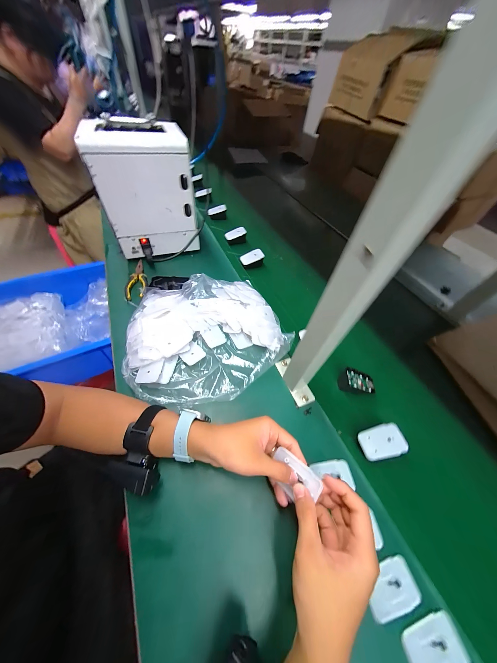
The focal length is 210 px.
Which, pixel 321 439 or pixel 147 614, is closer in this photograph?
pixel 147 614

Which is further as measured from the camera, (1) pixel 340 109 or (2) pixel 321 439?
(1) pixel 340 109

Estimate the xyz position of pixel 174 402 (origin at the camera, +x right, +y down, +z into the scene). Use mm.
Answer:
(-134, 129, 385)

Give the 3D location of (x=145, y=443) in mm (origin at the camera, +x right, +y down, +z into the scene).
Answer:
(-141, 154, 292)

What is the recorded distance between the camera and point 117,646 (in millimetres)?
317

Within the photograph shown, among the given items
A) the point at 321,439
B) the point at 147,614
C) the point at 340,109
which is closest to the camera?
the point at 147,614

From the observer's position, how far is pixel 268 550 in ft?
0.951

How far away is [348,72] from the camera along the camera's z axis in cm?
121.2

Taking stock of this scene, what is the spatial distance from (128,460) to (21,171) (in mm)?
1790

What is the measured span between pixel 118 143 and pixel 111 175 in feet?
0.197

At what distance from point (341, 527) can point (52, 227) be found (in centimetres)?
163.5

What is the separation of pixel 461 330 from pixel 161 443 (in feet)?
2.552

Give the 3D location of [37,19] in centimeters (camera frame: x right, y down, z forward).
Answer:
(-74.5, -110.0, 74.9)

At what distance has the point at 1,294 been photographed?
0.691 m

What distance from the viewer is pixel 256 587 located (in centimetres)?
26.6

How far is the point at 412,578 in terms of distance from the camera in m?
0.279

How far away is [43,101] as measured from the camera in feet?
2.807

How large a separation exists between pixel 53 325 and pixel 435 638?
0.966 meters

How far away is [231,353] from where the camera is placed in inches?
18.11

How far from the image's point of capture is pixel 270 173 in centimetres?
128.7

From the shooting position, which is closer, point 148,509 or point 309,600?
point 309,600

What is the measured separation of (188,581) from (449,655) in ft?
1.030

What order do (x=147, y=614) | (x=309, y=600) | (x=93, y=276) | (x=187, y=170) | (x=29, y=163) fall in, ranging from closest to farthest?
1. (x=309, y=600)
2. (x=147, y=614)
3. (x=187, y=170)
4. (x=93, y=276)
5. (x=29, y=163)
